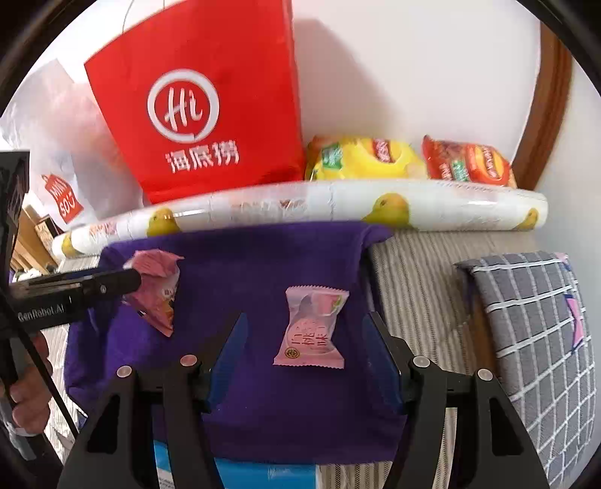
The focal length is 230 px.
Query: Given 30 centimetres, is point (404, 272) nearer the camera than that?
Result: Yes.
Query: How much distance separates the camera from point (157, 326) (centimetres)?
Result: 18.7
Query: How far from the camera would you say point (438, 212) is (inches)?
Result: 8.6
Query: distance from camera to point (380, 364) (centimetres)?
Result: 8.4
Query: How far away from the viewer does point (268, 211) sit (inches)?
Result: 8.6
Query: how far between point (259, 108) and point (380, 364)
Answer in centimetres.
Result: 22.1
